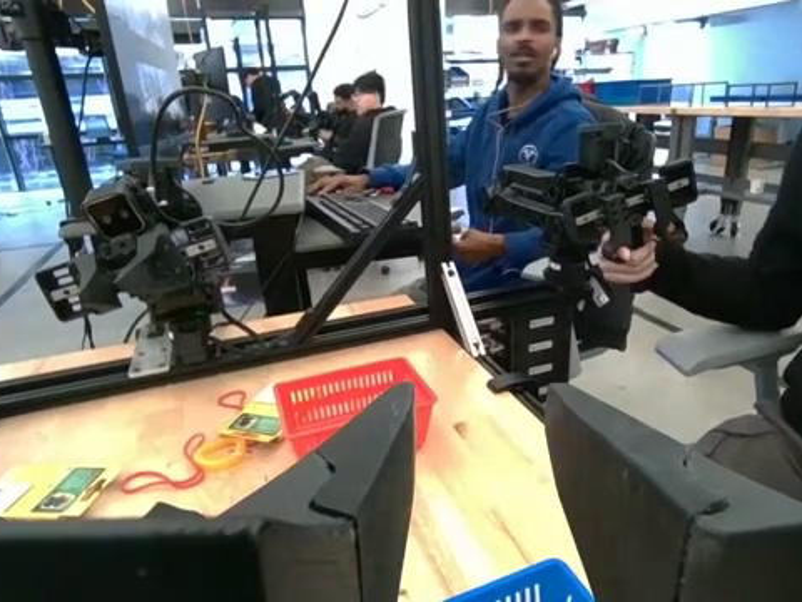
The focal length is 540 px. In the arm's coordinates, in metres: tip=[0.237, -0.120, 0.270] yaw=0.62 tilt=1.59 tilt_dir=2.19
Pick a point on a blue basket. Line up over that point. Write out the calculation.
Blue basket: at (538, 577)
Where the gripper would land: below the image
Error right in the image ~ 0.046 m
Error up in the image ~ 0.164 m
Image right, in the arm's axes = (cos(yaw), sin(yaw)) = (cos(0.62), sin(0.62)) = (0.814, 0.581)
Image up, in the arm's axes = (-sin(yaw), cos(yaw)) = (-0.581, 0.814)
Move = error right * image right + error up * image up = 0.046 * (0.814, 0.581) + 0.164 * (-0.581, 0.814) = (-0.058, 0.160) m
Goal = tip + move = (0.237, -0.120) + (-0.058, 0.160) = (0.179, 0.040) m
Distance to move = sqrt((-0.058)**2 + 0.160**2) = 0.170 m
Lined up before the move (within 0.02 m)? 0.170 >= 0.02, so no
